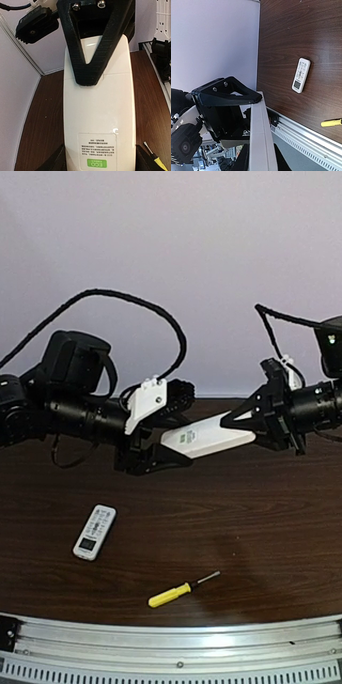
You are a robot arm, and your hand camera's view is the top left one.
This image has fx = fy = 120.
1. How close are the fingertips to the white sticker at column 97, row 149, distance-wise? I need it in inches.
0.7
